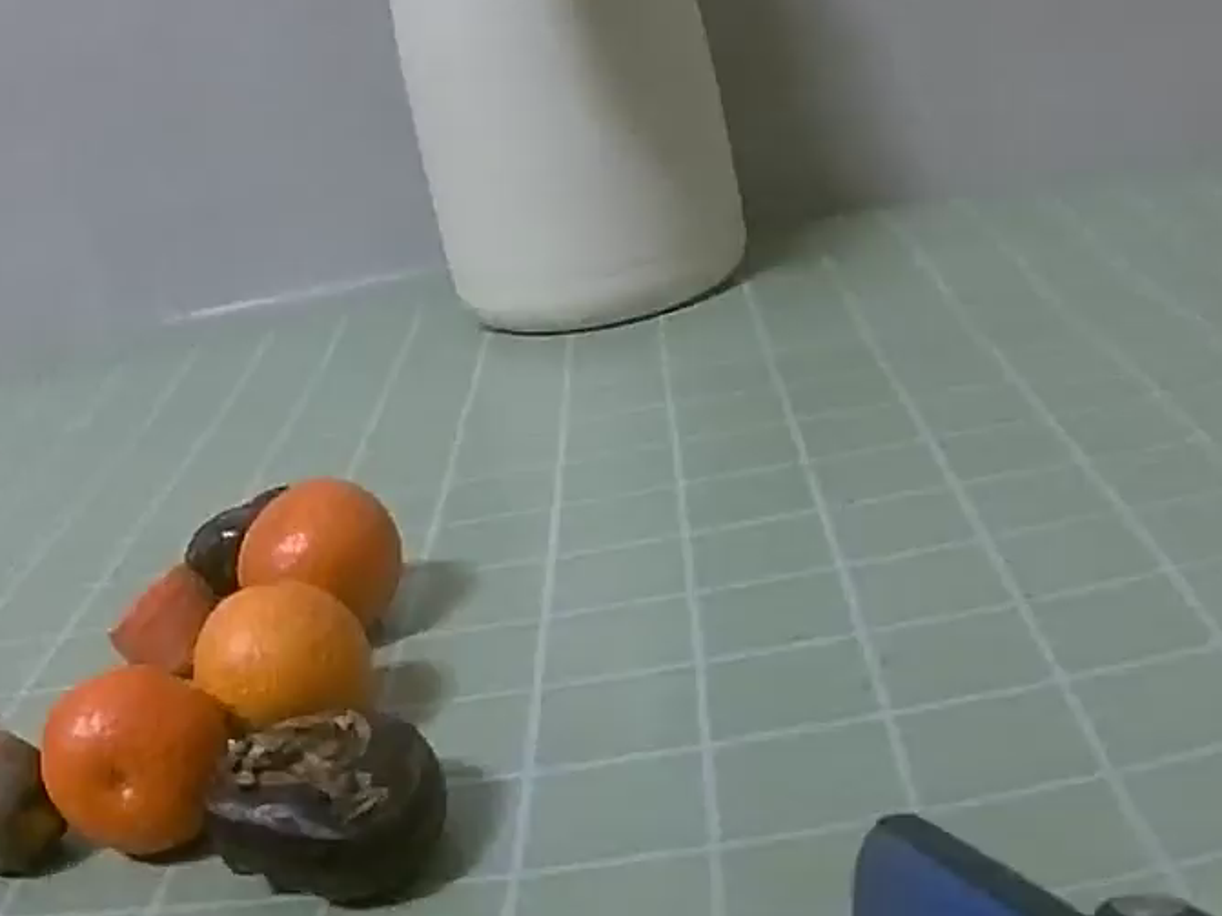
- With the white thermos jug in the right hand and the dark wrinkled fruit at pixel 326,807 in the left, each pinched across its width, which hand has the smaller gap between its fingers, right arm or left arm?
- left arm
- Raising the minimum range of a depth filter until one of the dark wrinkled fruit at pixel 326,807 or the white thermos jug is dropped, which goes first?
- the dark wrinkled fruit
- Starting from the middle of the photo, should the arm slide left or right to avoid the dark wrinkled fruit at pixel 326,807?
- right
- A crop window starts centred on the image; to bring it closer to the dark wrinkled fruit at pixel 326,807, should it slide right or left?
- left
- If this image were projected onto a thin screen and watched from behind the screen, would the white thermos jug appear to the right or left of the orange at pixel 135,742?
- left
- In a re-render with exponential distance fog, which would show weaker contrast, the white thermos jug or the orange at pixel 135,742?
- the white thermos jug
